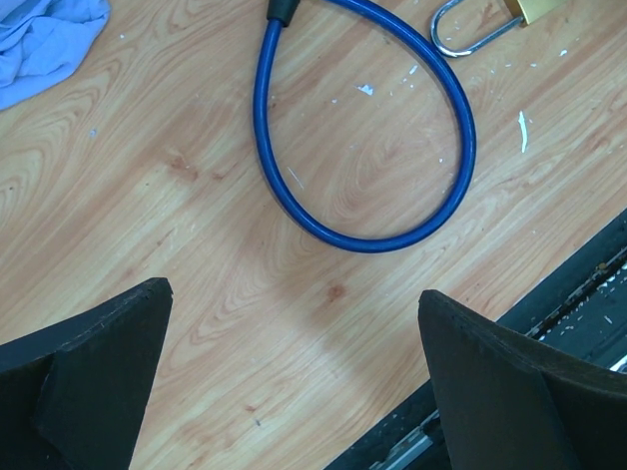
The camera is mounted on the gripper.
camera-to-pixel [337, 299] distance (mm):
379
camera-to-pixel [393, 160] distance (mm):
370
camera-to-pixel [539, 320] distance (mm):
395
camera-to-pixel [136, 22] distance (mm):
350
camera-to-pixel [589, 283] distance (mm):
390
